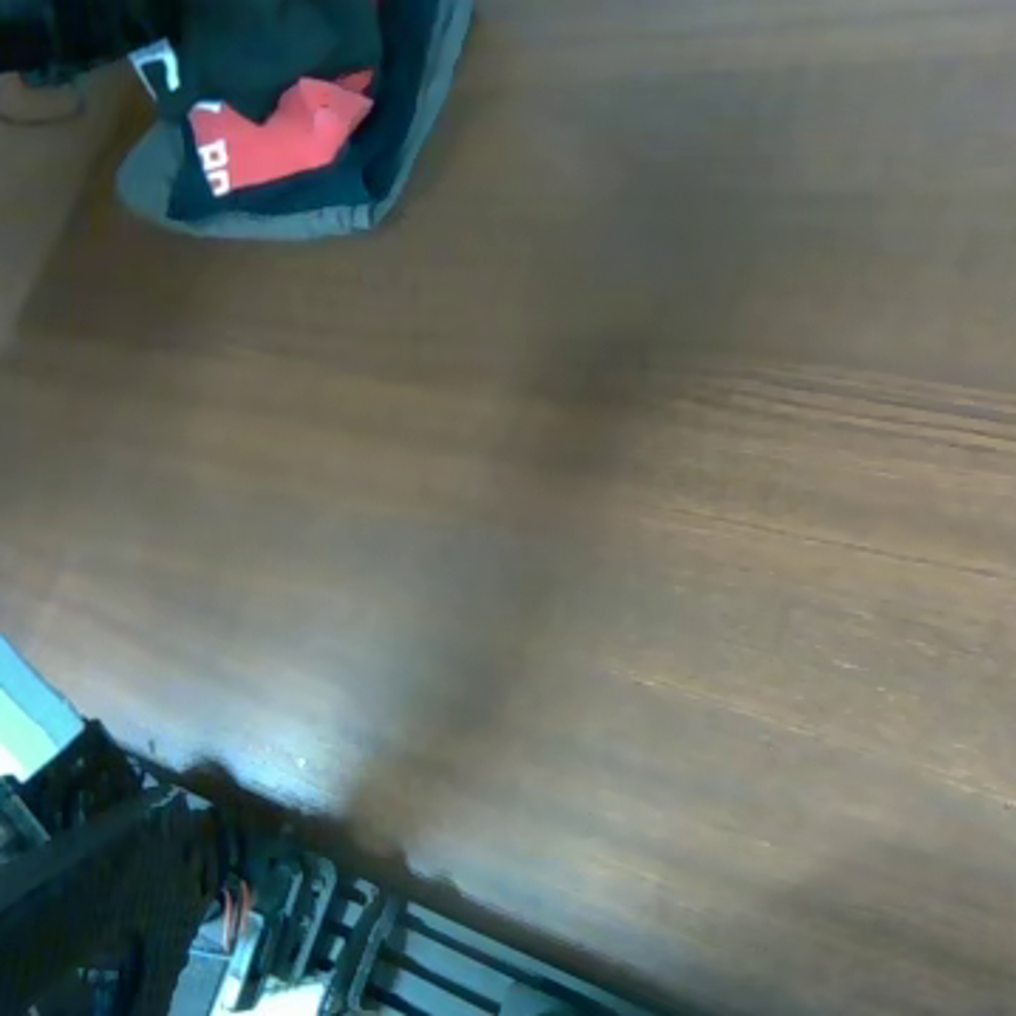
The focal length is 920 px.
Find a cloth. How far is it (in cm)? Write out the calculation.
Location: (247, 151)
Edges: (279, 100), (296, 172)
Span in the image = sqrt((296 - 279)^2 + (172 - 100)^2) = 74 px
True span ≈ 5.6 cm
Depth = focal length * true span / span in the image = 920 * 5.6 / 74 = 69.6 cm
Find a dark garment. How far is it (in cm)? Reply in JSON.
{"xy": [355, 182], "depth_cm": 73.8}
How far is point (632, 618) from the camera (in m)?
0.542
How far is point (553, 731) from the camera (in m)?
0.537
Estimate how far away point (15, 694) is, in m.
0.460
